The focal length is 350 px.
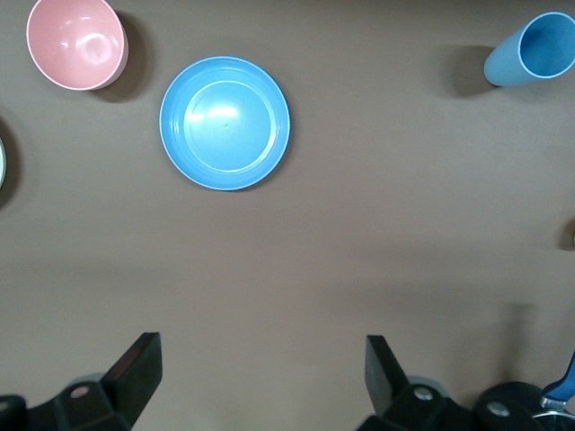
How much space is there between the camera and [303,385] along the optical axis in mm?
621

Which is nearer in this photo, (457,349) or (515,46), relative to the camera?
(515,46)

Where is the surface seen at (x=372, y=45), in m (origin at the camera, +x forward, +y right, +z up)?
(0.532, 0.127, 0.264)

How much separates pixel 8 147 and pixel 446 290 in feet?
2.507

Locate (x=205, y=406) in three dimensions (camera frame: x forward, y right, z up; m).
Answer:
(0.629, -0.154, -0.346)

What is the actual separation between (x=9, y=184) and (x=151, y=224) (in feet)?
0.794

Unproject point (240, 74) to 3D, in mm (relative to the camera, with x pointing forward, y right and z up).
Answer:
(531, -76, 218)

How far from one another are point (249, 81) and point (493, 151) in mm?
404

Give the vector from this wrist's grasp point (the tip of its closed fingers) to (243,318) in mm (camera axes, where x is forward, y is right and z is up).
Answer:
(438, -69, -116)

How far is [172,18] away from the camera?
0.530 metres

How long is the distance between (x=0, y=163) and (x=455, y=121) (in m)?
0.720

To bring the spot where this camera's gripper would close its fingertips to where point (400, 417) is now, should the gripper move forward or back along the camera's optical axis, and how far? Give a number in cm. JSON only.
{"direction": "back", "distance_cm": 7.1}

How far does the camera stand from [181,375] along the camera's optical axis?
620 mm

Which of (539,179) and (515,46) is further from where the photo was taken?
(539,179)

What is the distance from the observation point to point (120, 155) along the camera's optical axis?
561mm

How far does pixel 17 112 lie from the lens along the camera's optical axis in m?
0.552

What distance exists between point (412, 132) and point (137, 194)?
456mm

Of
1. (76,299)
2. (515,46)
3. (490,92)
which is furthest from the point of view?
(76,299)

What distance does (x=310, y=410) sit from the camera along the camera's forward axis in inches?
24.74

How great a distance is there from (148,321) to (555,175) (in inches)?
28.54

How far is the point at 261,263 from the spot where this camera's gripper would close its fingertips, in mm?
424

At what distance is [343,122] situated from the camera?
21.65 inches

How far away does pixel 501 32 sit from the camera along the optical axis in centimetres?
52.8

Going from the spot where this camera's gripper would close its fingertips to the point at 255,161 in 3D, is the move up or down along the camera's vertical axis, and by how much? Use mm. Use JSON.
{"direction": "up", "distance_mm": 148}

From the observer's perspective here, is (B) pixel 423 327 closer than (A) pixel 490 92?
No

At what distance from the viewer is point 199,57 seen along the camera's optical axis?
1.765 ft

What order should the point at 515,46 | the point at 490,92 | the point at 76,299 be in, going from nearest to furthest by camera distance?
the point at 515,46 → the point at 490,92 → the point at 76,299
